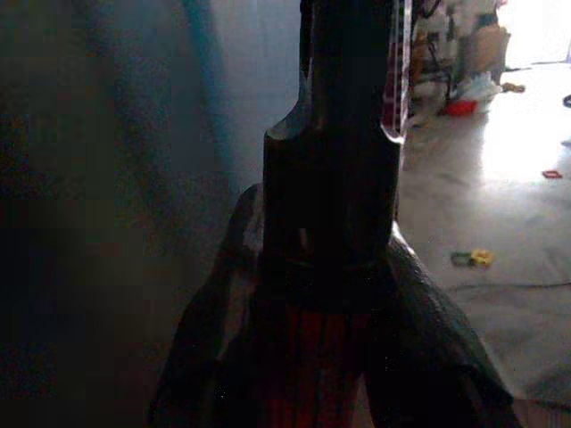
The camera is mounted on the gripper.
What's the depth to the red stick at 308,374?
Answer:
0.073 m
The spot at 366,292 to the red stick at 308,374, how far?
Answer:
0.022 m
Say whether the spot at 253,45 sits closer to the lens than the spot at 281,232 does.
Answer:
No
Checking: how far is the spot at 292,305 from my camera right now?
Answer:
0.066 m
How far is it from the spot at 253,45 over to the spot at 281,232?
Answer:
0.678 m
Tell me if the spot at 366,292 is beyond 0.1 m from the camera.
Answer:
No
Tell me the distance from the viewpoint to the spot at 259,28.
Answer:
0.646 m
